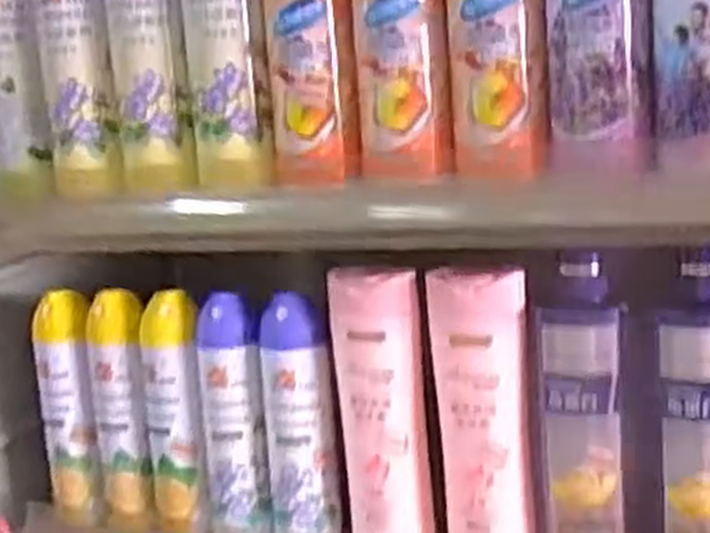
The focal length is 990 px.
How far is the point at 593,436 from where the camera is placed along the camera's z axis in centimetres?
65.7

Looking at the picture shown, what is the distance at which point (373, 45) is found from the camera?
0.66 meters

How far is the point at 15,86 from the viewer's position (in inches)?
31.14

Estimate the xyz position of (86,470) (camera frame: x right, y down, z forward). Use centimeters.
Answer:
(-22.2, 16.9, 83.1)

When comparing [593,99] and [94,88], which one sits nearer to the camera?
[593,99]

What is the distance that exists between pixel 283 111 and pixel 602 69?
0.733ft

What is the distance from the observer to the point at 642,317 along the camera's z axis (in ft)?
2.10

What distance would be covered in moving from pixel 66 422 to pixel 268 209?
0.881ft

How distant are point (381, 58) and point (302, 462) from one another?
304mm

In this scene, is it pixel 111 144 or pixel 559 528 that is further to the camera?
pixel 111 144

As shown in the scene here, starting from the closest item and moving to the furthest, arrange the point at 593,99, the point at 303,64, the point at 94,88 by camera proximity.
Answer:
the point at 593,99 → the point at 303,64 → the point at 94,88

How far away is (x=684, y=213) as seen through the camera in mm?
614

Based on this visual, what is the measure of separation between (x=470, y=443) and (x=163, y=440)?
259 millimetres

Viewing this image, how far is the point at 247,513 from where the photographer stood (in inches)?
30.33

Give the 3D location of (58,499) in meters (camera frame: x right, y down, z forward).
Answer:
(-0.250, 0.196, 0.848)

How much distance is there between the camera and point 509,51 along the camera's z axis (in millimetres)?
620

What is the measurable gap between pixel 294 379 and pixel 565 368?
0.659 ft

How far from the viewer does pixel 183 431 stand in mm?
788

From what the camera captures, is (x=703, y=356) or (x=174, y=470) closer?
(x=703, y=356)

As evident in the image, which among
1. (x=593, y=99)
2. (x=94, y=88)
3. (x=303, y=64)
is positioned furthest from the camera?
(x=94, y=88)

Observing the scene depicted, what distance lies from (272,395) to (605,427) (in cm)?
24.6

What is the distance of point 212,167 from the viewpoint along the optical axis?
72.8 cm

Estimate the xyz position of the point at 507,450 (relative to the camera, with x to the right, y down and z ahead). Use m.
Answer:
(0.105, 0.126, 0.680)
